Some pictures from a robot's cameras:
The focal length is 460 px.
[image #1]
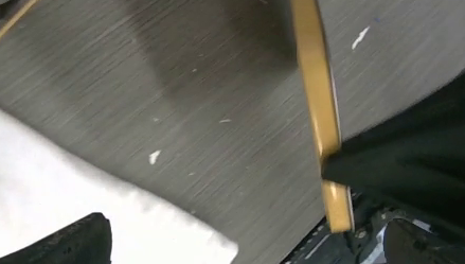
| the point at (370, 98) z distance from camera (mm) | 478 |
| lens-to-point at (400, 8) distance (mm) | 469 |
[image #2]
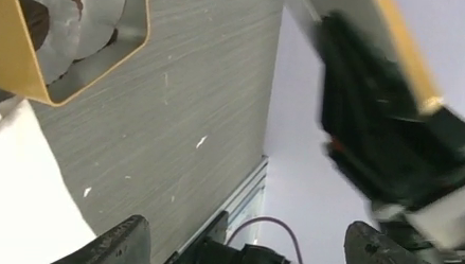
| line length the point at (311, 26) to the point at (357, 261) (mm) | 205 |
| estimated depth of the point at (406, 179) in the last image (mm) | 253 |
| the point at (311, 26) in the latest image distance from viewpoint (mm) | 297 |
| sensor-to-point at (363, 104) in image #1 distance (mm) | 472 |
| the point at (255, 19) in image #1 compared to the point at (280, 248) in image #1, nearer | point at (255, 19) in image #1 |
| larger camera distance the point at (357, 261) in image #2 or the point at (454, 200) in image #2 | point at (454, 200) in image #2 |
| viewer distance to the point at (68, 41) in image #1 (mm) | 272 |
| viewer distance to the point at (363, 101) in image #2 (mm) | 279 |
